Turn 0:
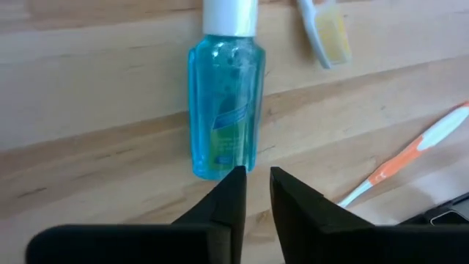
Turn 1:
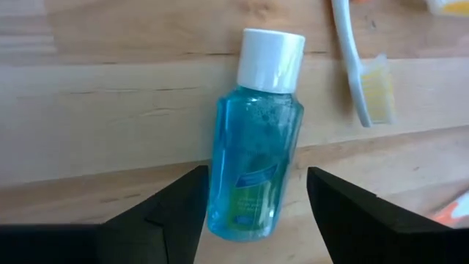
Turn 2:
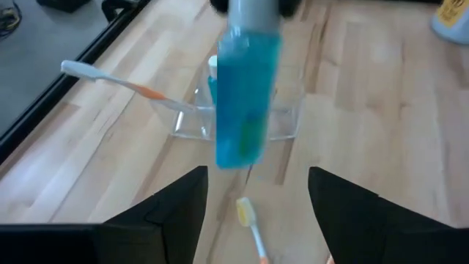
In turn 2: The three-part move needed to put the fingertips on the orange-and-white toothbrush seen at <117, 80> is 5 in to the left, 1 in up and 6 in forward.
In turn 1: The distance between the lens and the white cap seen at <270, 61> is 3 in.
